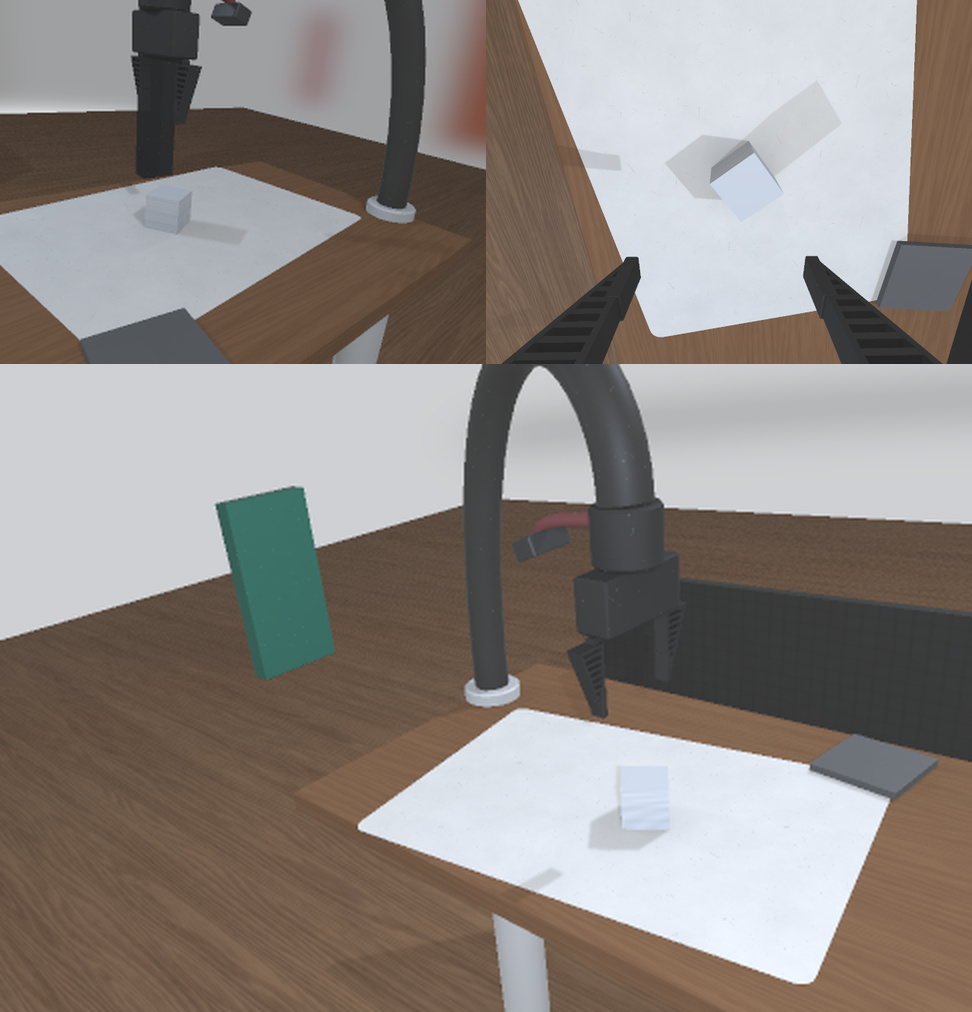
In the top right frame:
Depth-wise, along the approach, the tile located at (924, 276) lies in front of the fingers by 15.8 cm.
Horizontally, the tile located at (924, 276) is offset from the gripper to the right.
